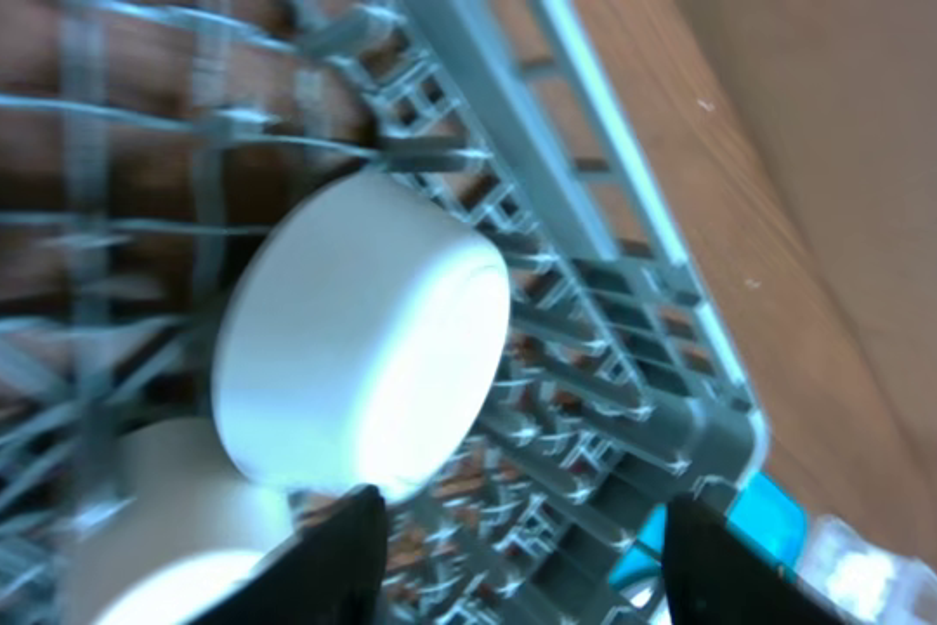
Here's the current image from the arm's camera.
**Question:** Is the white cup at x=361, y=337 at a distance of less than 17 cm from the tips of the gripper fingers? Yes or no?
**Answer:** Yes.

